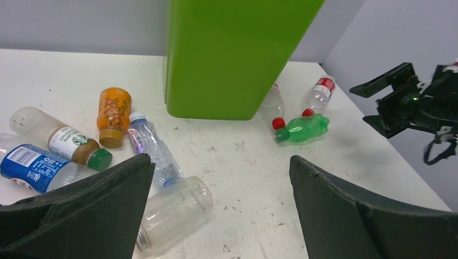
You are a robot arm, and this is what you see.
- What is the Euclidean distance from the gripper fingertips to the blue label at column 31, row 165? In m, please. Number only.
= 0.343
- Could you estimate how far the white cap at column 135, row 115 is from the camera? In m, please. Number only.
= 0.469
- how far left or right do the fingers have to go to be in line with the white cap at column 135, row 115
In m, please. Number only. Positive means right.
= -0.183
